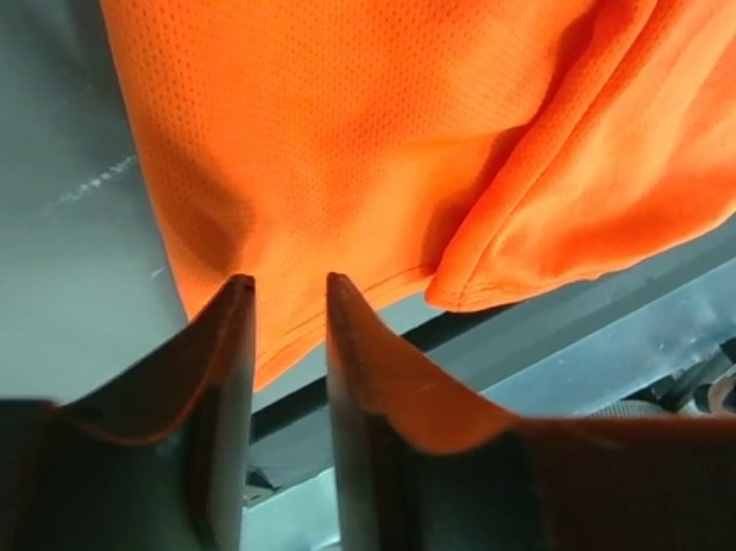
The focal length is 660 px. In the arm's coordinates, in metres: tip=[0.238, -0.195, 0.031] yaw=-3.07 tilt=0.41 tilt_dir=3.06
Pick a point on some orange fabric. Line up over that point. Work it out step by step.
Orange fabric: at (481, 49)
Going straight down, the gripper lands at: (270, 250)
Gap right in the image: about 0.043 m
Gap up in the image: about 0.048 m
Image right, in the arm's axes = (cos(yaw), sin(yaw)) = (cos(-3.07), sin(-3.07)) = (-0.997, -0.072)
Image up, in the arm's axes = (-sin(yaw), cos(yaw)) = (0.072, -0.997)
Move = gap right * image right + gap up * image up = 0.043 * (-0.997, -0.072) + 0.048 * (0.072, -0.997) = (-0.039, -0.051) m
Target = tip + move = (0.238, -0.195) + (-0.039, -0.051) = (0.199, -0.246) m
Distance to move = sqrt((-0.039)^2 + (-0.051)^2) = 0.064 m
Lined up to begin with (within 0.02 m)? 0.064 >= 0.02, so no
